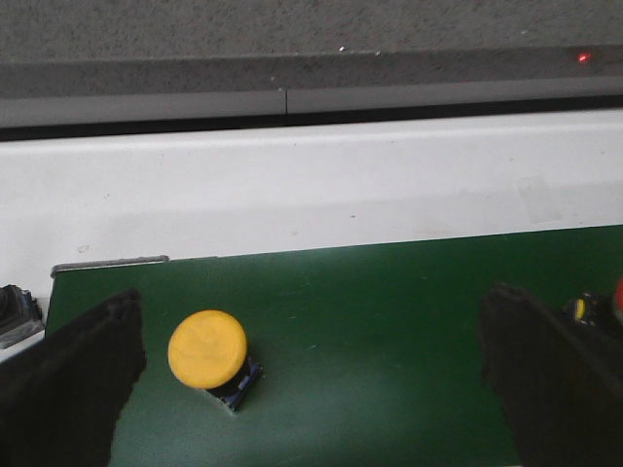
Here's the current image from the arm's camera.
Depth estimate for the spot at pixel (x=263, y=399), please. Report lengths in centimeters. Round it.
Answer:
29 cm
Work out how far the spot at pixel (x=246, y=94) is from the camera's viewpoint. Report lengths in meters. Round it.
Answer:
0.43 m
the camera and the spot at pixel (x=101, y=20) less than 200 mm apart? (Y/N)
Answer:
N
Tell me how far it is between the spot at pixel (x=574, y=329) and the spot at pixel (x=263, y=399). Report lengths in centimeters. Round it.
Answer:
24 cm
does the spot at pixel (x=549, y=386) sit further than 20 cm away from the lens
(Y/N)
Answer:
N
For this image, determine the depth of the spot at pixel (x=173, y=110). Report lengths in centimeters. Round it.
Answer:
45 cm
